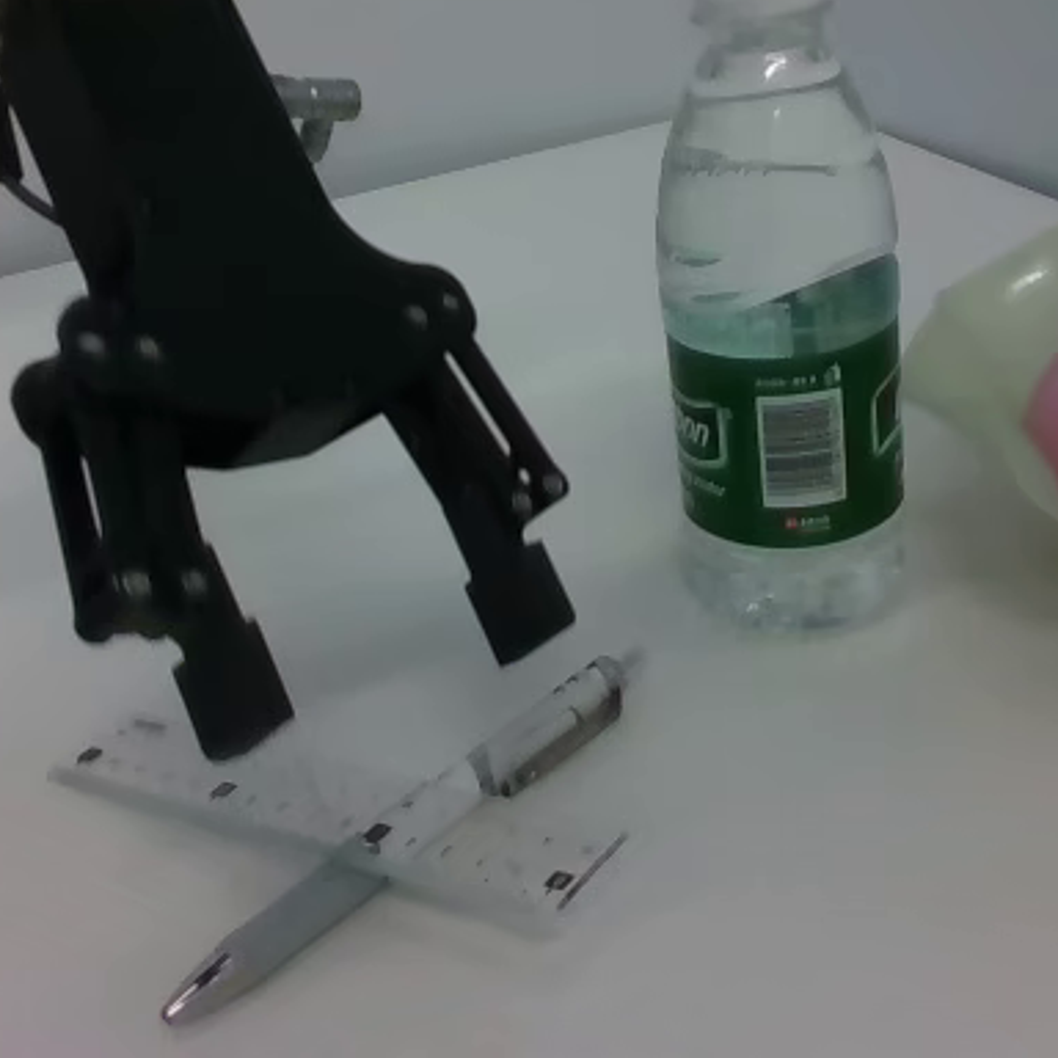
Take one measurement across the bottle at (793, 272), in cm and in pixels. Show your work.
Actual size ≈ 5.7 cm
Opposite edges: (659, 276), (896, 270)
Apparent size = √((896 - 659)² + (276 - 270)²) = 237 px
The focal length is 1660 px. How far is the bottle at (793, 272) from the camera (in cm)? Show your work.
Distance from the camera = focal length × actual size / apparent size = 1660 × 5.7 / 237 = 39.9 cm
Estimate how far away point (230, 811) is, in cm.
39.5
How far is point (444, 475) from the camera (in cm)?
34.3
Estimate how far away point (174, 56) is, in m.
0.33
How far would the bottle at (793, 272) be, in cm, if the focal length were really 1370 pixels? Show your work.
Distance from the camera = focal length × actual size / apparent size = 1370 × 5.7 / 237 = 32.9 cm
